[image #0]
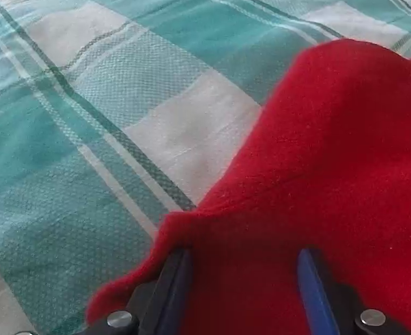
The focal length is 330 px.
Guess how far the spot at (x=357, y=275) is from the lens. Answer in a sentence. I'd say 10.8 centimetres.
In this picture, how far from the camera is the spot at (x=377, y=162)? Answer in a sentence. That's 12.8 centimetres.
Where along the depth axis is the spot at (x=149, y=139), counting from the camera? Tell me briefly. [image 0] Roughly 17.4 centimetres.
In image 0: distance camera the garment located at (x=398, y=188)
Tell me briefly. Close to 11.9 centimetres.
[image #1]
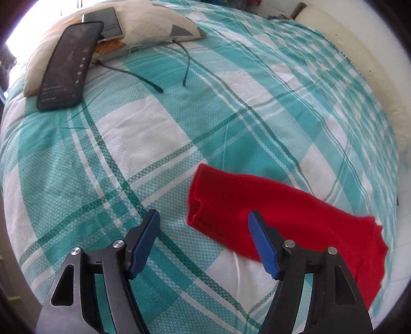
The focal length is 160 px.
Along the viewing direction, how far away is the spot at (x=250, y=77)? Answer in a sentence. Its depth is about 22.2 centimetres.
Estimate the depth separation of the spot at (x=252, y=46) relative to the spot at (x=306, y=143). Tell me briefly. Roughly 9.0 centimetres.
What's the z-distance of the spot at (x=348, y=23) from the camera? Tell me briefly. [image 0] Roughly 23.5 centimetres.
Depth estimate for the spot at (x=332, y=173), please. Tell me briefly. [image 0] Estimated at 12.5 centimetres.
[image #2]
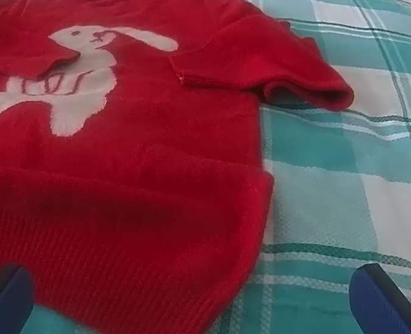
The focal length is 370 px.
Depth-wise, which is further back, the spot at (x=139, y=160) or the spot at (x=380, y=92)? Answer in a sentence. The spot at (x=380, y=92) is further.
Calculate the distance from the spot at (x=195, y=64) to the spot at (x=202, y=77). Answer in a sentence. They're about 2.7 centimetres apart.
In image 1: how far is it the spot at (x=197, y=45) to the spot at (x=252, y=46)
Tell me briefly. Approximately 15.8 centimetres.
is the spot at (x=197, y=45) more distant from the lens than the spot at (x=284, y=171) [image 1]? Yes.
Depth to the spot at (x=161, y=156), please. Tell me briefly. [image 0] About 16.7 centimetres.
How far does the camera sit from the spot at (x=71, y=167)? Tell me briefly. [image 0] 16.0 centimetres, roughly.
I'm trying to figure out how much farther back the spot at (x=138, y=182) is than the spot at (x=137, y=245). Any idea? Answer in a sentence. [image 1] The spot at (x=138, y=182) is farther by 5.0 centimetres.
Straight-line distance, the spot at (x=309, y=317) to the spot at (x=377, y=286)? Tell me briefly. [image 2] Best guess: 10.5 centimetres.
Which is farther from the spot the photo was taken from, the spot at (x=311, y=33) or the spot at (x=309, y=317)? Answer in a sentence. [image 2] I think the spot at (x=311, y=33).
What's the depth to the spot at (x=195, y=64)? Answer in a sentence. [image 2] It's 34.0 centimetres away.
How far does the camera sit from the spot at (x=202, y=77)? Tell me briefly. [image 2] Close to 32.1 centimetres.
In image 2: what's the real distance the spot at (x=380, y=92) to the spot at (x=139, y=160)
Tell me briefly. Around 26.1 centimetres.
